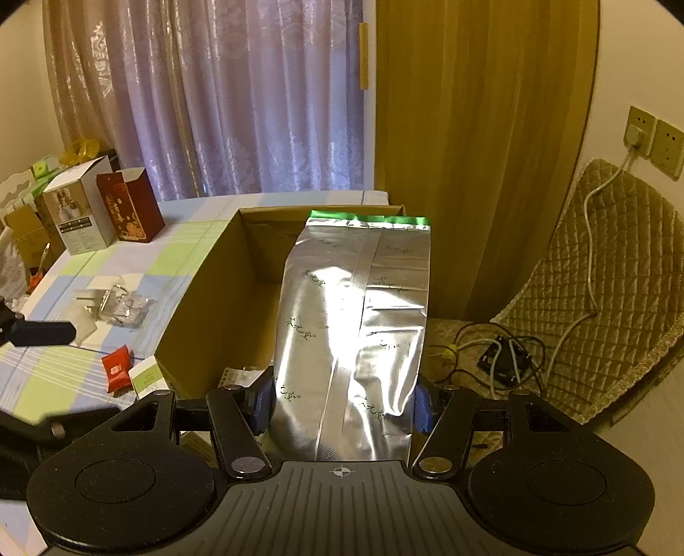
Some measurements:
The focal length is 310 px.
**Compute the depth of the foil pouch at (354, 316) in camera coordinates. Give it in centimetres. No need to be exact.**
13 centimetres.

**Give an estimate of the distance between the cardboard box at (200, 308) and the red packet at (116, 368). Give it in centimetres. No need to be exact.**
Looks like 18 centimetres.

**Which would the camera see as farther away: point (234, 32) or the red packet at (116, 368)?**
Point (234, 32) is farther.

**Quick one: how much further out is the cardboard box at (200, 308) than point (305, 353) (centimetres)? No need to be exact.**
Close to 17 centimetres.

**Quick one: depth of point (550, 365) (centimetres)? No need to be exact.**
I'd estimate 54 centimetres.

